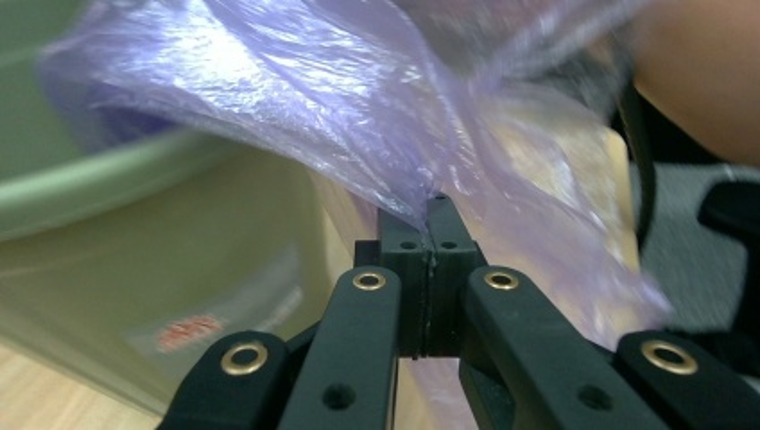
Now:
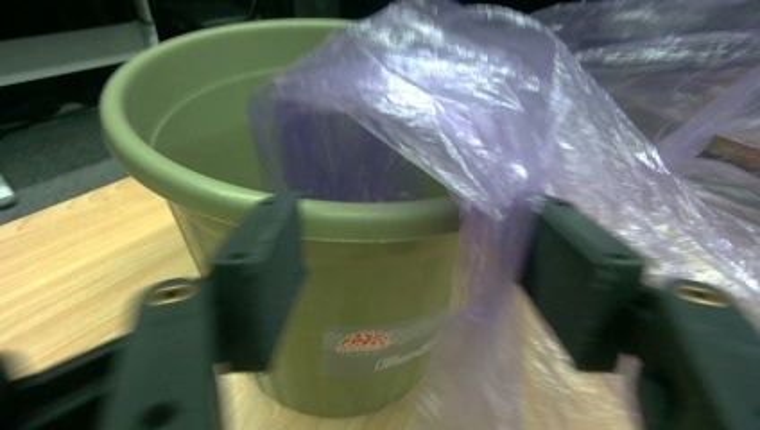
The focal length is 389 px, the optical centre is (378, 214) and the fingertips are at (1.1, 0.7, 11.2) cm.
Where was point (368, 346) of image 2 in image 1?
[198, 336]
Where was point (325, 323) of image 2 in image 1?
[119, 330]
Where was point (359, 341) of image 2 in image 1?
[180, 334]
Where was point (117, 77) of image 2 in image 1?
out of view
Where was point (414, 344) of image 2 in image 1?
[260, 314]
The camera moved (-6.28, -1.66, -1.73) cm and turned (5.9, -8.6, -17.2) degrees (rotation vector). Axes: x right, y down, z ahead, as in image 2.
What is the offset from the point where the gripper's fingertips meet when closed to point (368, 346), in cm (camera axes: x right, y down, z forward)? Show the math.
In image 1: (198, 336)
Lens distortion: small
Without the rotation = (198, 336) rotated by (-5.9, 8.6, 17.2) degrees = (228, 323)
Disparity in x = 228 − 368 = -140 px
Pixels from centre = 228 − 378 = -150 px
Depth = (focal length × move right − pixels from centre × move ahead) ÷ disparity = (389 × (-6.28) − (-150) × (-1.73)) ÷ (-140) = (-2442.92 − 259.5) ÷ (-140) = -2702.42 ÷ (-140) = 19.3 cm
Right of the camera = (x − centre x) × depth ÷ focal length = (368 − 378) × 19.3 ÷ 389 = -0.5 cm
Down from the camera = (y − centre y) × depth ÷ focal length = (346 − 214) × 19.3 ÷ 389 = 6.5 cm
From the fingertips = (right, down, depth) − fingertips = (-0.5, 6.5, 19.3) − (1.1, 0.7, 11.2) = (-1.6, 5.8, 8.1) cm
Between the fingers? no
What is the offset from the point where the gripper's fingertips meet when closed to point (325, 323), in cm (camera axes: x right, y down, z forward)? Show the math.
In image 1: (119, 330)
Lens distortion: small
Without the rotation = (119, 330) rotated by (-5.9, 8.6, 17.2) degrees = (164, 293)
Disparity in x = 164 − 325 = -161 px
Pixels from centre = 164 − 378 = -214 px
Depth = (focal length × move right − pixels from centre × move ahead) ÷ disparity = (389 × (-6.28) − (-214) × (-1.73)) ÷ (-161) = (-2442.92 − 370.22) ÷ (-161) = -2813.14 ÷ (-161) = 17.5 cm
Right of the camera = (x − centre x) × depth ÷ focal length = (325 − 378) × 17.5 ÷ 389 = -2.4 cm
Down from the camera = (y − centre y) × depth ÷ focal length = (323 − 214) × 17.5 ÷ 389 = 4.9 cm
From the fingertips = (right, down, depth) − fingertips = (-2.4, 4.9, 17.5) − (1.1, 0.7, 11.2) = (-3.5, 4.2, 6.3) cm
Between the fingers? no
